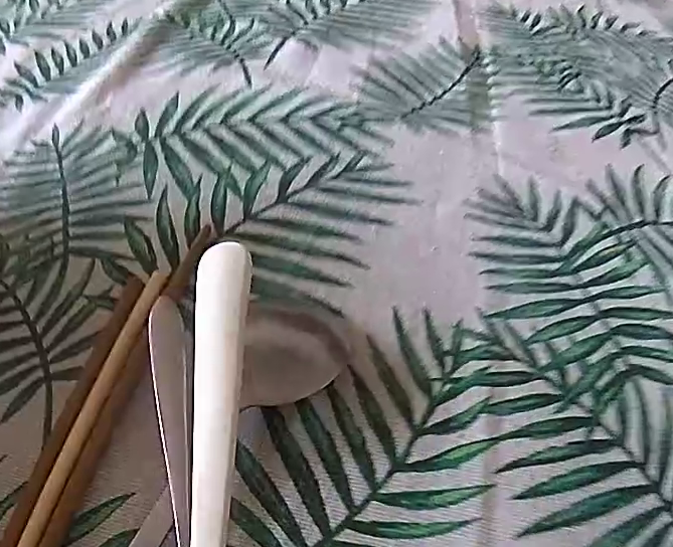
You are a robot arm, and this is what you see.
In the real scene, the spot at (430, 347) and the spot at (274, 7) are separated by 27 cm, point to point.
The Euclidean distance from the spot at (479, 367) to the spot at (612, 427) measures 5 cm.
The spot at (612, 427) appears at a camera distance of 18 cm.
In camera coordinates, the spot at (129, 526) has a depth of 15 cm.
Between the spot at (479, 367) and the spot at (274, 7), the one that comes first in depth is the spot at (479, 367).
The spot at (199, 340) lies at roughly 14 cm from the camera.
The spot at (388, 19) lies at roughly 36 cm from the camera.
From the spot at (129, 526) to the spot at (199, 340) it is 6 cm.
